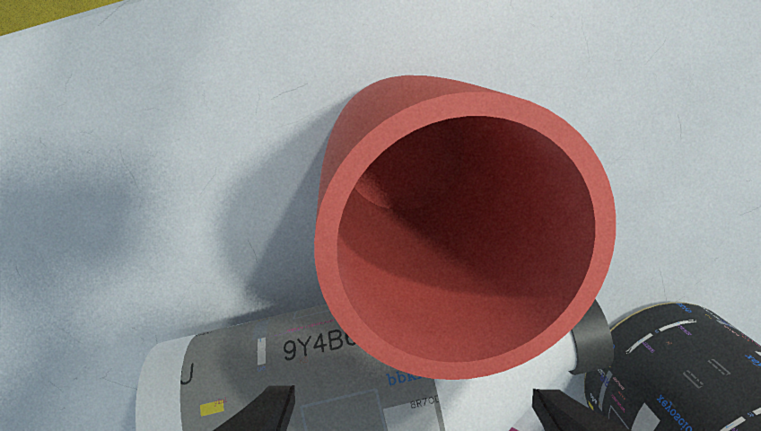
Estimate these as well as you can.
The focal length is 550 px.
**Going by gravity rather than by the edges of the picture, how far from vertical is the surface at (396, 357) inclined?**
90°

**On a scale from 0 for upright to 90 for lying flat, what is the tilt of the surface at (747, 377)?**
0°

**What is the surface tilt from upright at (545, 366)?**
59°

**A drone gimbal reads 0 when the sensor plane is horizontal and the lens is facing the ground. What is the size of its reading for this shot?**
19°

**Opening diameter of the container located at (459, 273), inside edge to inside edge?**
5.5 cm

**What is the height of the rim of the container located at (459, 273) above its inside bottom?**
10.5 cm

